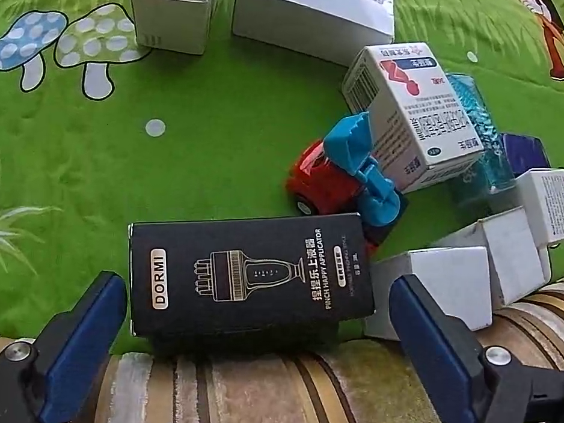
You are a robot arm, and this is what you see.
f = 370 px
**Question:** Wider than 3 inches? I mean the black DORMI box at column 224, row 274. True or false?
**Answer:** False.

**Question:** the depth at the black DORMI box at column 224, row 274 in inches?
**Answer:** Approximately 4.6 inches.

**Question:** Compute the depth of the green cartoon cloth at column 0, row 125 in camera coordinates. Give it in inches.
**Answer:** Approximately 6.2 inches.

